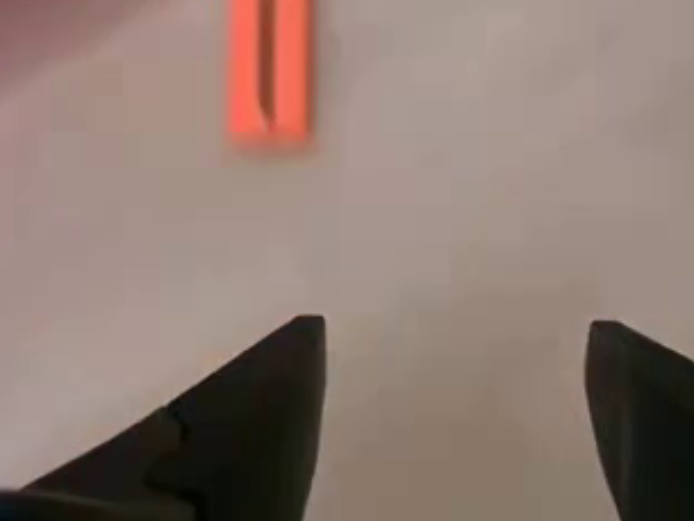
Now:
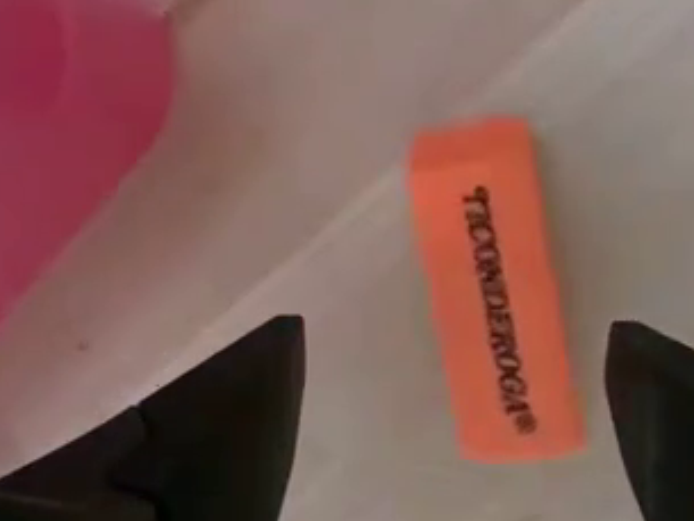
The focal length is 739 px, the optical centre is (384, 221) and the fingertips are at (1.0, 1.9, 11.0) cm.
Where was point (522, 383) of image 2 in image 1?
[273, 90]
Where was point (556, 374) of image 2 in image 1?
[297, 91]
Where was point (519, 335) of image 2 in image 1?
[277, 61]
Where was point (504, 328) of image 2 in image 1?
[267, 56]
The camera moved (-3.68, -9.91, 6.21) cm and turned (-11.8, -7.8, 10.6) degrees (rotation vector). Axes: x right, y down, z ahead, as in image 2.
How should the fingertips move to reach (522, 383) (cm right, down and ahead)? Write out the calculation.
Same point in image 1: (273, 90)
Lens distortion: small
Without the rotation = (273, 90) rotated by (11.8, 7.8, -10.6) degrees = (333, -57)
Shift in y = -57 - 383 = -440 px
Pixels from centre = -57 - 221 = -278 px
Depth = (focal length * move down - pixels from centre * move ahead) / shift = (739 * (-9.91) - (-278) * 6.21) / (-440) = (-7323.49 - (-1726.38)) / (-440) = -5597.11 / (-440) = 12.7 cm
Right of the camera = (x - centre x) * depth / focal length = (522 - 384) * 12.7 / 739 = 2.4 cm
Down from the camera = (y - centre y) * depth / focal length = (383 - 221) * 12.7 / 739 = 2.8 cm
From the fingertips = (right, down, depth) - fingertips = (2.4, 2.8, 12.7) - (1.0, 1.9, 11.0) = (1.4, 0.9, 1.7) cm
Between the fingers? maybe
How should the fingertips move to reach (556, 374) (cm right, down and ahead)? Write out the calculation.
Same point in image 1: (297, 91)
Lens distortion: small
Without the rotation = (297, 91) rotated by (11.8, 7.8, -10.6) degrees = (358, -61)
Shift in y = -61 - 374 = -435 px
Pixels from centre = -61 - 221 = -282 px
Depth = (focal length * move down - pixels from centre * move ahead) / shift = (739 * (-9.91) - (-282) * 6.21) / (-435) = (-7323.49 - (-1751.22)) / (-435) = -5572.27 / (-435) = 12.8 cm
Right of the camera = (x - centre x) * depth / focal length = (556 - 384) * 12.8 / 739 = 3.0 cm
Down from the camera = (y - centre y) * depth / focal length = (374 - 221) * 12.8 / 739 = 2.7 cm
From the fingertips = (right, down, depth) - fingertips = (3.0, 2.7, 12.8) - (1.0, 1.9, 11.0) = (2.0, 0.8, 1.8) cm
Between the fingers? maybe
